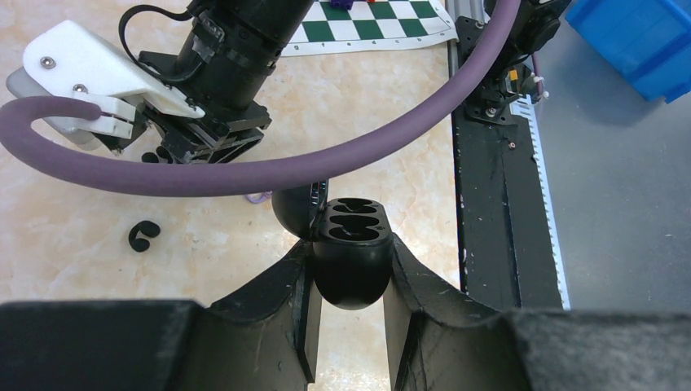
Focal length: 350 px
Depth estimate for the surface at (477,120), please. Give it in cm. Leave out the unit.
46.7

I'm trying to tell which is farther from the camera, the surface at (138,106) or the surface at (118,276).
surface at (118,276)

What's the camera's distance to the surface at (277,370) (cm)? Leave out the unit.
7.4

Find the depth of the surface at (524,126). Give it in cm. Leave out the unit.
48.8

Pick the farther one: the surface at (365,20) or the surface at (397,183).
surface at (365,20)

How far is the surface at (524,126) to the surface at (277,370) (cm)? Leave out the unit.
50.5

